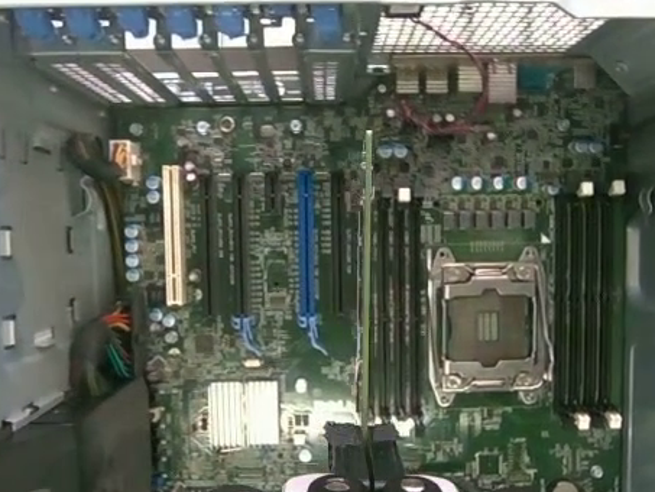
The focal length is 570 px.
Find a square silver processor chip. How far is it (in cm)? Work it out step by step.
Location: (489, 307)
Opposite edges: (487, 264), (491, 391)
Apparent size = sqrt((491 - 487)^2 + (391 - 264)^2) = 127 px
True size ≈ 8.2 cm
Depth = focal length * true size / apparent size = 570 * 8.2 / 127 = 36.8 cm
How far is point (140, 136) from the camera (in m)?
0.36
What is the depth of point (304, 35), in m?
0.25
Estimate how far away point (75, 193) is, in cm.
31.1
